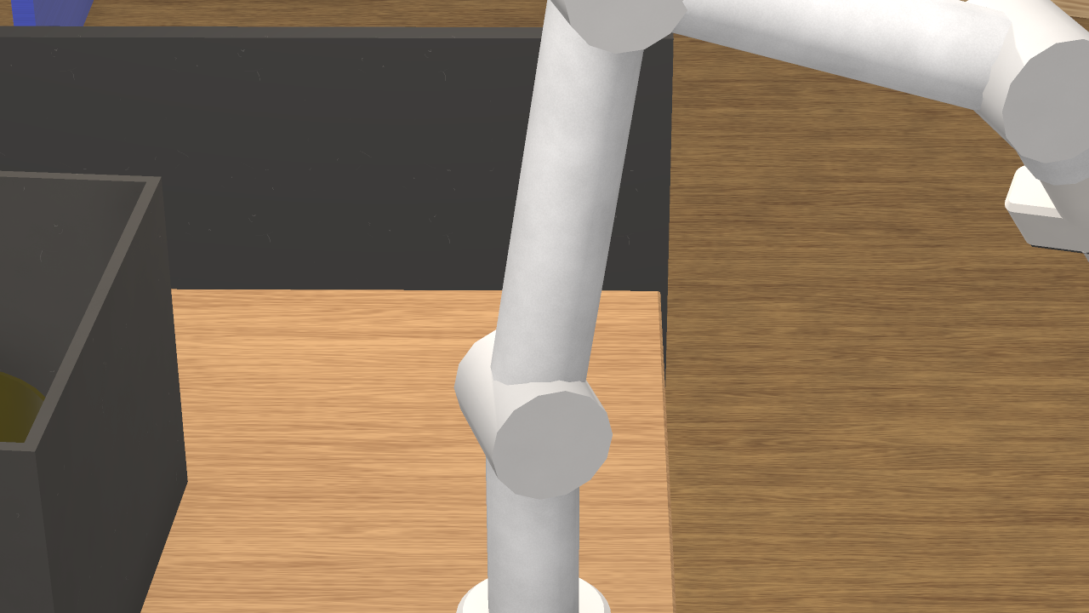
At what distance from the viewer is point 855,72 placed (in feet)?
4.328

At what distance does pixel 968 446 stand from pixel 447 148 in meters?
1.539

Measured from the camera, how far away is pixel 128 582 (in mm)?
1521

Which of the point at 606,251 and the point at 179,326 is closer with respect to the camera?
the point at 606,251

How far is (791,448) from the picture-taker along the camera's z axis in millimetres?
3345

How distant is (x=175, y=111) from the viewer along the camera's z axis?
195.6 centimetres

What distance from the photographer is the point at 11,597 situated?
1.355 m

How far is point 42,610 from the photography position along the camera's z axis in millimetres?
1358

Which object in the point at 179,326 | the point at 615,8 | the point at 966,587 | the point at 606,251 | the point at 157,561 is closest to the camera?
the point at 615,8

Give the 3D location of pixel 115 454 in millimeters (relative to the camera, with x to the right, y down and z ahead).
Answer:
(-243, 83, 1477)

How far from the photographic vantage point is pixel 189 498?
1660mm

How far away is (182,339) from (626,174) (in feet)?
1.211

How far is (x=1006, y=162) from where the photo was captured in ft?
13.244

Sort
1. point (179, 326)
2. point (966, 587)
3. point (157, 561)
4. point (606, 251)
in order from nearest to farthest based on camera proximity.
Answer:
point (606, 251)
point (157, 561)
point (179, 326)
point (966, 587)

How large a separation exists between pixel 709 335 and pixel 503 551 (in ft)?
7.058

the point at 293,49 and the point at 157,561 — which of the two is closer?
the point at 157,561

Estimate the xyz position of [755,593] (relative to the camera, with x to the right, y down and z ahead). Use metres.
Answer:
(0.248, 0.338, 3.076)

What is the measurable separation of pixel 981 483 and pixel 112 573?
1.961 metres

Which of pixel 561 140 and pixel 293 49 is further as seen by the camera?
pixel 293 49

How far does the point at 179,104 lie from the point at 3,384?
0.404 m

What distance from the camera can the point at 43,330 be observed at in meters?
1.619

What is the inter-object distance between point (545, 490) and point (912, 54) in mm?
310

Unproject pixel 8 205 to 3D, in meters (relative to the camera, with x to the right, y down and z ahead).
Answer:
(-0.323, -0.061, 1.576)
